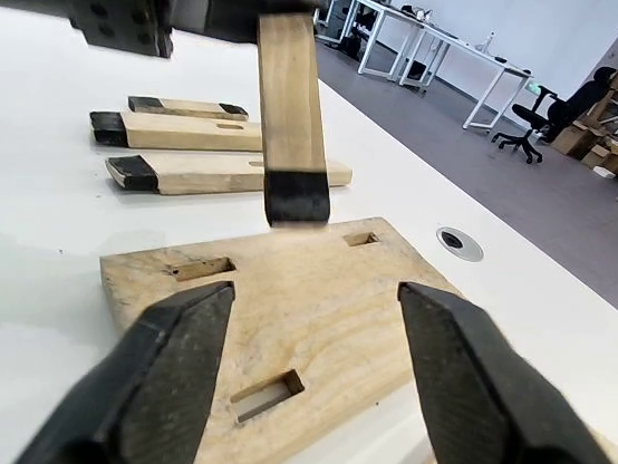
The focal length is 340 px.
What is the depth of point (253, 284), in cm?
20.7
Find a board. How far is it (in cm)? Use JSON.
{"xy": [316, 327], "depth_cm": 19.9}
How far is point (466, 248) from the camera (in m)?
0.381
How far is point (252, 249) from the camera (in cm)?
23.0
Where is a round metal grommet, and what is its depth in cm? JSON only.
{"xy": [460, 244], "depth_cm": 38.3}
